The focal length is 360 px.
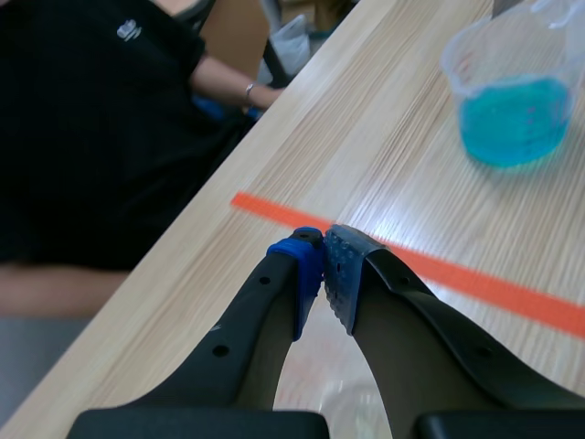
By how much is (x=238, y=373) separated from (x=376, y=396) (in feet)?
0.643

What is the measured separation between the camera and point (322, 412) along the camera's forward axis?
237mm

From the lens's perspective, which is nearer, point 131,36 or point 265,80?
point 131,36

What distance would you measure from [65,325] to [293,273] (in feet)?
2.580

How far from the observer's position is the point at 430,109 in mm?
364

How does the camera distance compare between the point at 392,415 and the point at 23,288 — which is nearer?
the point at 392,415

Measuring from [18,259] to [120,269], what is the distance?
0.167m

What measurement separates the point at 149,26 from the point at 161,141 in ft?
0.785

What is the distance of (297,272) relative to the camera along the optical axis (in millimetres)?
105

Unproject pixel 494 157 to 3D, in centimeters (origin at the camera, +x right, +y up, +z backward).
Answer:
(15.7, 5.4, -27.9)

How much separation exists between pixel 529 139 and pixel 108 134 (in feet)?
1.763

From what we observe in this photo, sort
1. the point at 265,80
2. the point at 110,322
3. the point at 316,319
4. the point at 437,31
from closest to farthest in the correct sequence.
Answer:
the point at 316,319 < the point at 110,322 < the point at 437,31 < the point at 265,80

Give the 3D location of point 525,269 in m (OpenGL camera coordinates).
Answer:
(0.154, -0.028, -0.238)

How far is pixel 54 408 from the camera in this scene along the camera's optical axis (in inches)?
13.34

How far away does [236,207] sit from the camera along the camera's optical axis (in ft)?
1.315

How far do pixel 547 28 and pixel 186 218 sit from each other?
0.380 meters

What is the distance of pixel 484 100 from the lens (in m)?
0.252

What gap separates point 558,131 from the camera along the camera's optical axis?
10.20 inches

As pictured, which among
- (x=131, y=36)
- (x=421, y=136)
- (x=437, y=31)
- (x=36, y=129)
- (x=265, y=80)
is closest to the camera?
(x=421, y=136)

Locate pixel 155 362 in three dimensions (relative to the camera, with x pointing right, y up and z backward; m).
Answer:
(-0.125, -0.122, -0.321)

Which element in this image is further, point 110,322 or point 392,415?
point 110,322

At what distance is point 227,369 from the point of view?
6.3cm

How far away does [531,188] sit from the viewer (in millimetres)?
269
